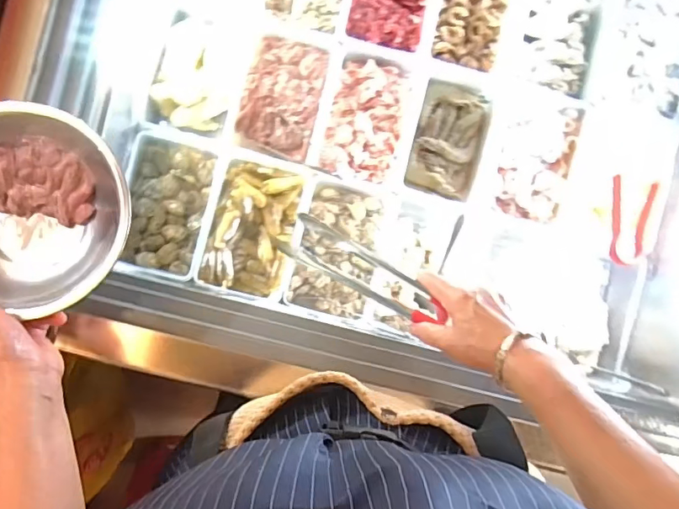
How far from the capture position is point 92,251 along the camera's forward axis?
1.295 feet

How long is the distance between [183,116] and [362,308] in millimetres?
373

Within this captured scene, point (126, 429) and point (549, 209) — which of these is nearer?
point (549, 209)

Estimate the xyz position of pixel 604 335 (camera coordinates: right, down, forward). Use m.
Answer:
(0.382, 0.120, 0.782)

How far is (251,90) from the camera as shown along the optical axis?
73.0cm

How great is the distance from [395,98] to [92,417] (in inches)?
27.24

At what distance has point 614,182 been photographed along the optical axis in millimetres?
746

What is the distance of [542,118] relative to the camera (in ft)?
2.546

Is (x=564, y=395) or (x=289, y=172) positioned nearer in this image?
(x=564, y=395)

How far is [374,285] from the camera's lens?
2.380 feet

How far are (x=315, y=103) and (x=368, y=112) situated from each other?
0.078 metres

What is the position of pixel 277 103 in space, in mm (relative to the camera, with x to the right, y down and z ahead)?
(-95, -219, 736)

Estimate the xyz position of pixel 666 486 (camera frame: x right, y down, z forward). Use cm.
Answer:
(20.9, 15.1, 34.7)

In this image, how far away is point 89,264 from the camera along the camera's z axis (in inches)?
15.28

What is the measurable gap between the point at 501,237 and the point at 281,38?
443 mm

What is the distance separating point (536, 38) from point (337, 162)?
14.81 inches

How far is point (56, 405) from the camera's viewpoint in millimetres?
358

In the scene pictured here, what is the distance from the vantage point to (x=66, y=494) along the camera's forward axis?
0.336m

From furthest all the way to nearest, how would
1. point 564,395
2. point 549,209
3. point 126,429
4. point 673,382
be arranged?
point 126,429 → point 549,209 → point 673,382 → point 564,395

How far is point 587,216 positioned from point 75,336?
2.354 feet

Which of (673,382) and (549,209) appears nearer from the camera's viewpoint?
(673,382)

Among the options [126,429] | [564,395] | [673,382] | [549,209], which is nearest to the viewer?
[564,395]

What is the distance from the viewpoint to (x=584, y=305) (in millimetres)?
802
